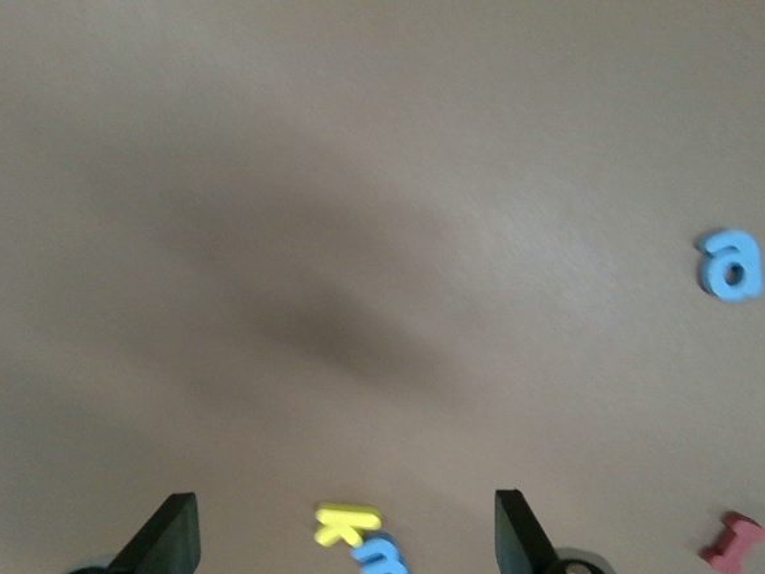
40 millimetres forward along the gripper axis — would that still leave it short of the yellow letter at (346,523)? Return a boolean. true
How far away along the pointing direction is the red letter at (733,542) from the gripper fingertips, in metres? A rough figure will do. 0.09
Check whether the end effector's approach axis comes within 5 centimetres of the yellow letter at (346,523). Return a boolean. false
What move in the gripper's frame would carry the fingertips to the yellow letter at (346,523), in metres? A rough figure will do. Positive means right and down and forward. (-0.01, 0.07, 0.10)
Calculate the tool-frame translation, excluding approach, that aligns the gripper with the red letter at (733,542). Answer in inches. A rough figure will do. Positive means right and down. (8, 3)
